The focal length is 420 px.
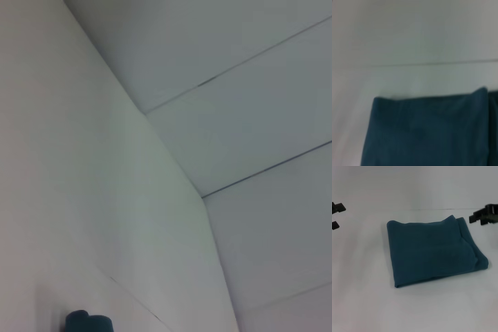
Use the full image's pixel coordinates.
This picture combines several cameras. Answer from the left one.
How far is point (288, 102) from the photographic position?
106.8 centimetres

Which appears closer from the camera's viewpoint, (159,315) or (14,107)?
(14,107)

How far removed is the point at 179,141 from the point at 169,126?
62mm

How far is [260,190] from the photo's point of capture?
1.211m

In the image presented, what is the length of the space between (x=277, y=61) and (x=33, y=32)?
58.1cm

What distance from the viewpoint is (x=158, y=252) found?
2.312ft

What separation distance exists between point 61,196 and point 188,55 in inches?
22.17

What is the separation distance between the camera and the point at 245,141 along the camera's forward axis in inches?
45.05

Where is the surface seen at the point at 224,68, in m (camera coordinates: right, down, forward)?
(0.133, -0.222, 0.973)

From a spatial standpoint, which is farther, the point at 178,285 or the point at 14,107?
the point at 178,285

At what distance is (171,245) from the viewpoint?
2.578ft

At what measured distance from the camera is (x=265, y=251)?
43.48 inches

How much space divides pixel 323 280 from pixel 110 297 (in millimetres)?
674

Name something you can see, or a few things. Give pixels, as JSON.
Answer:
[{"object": "shirt", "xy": [89, 322]}]

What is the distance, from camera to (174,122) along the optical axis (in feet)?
3.485

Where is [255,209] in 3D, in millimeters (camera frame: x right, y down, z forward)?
(249, 121, 1188)

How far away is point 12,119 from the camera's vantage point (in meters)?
0.450

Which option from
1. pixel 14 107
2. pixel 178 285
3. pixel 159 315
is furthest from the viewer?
pixel 178 285
